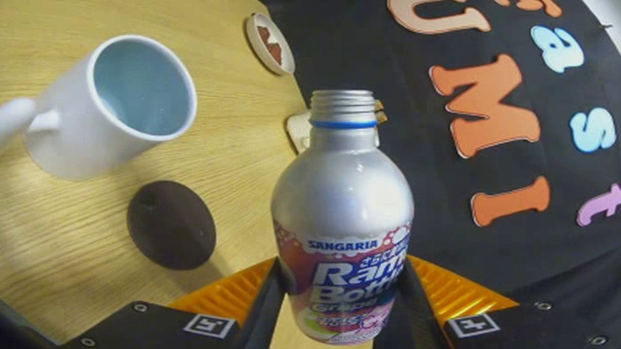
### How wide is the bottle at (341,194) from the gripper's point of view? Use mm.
Probably around 60 mm.

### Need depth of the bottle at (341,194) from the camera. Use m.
Estimated at 0.108 m.

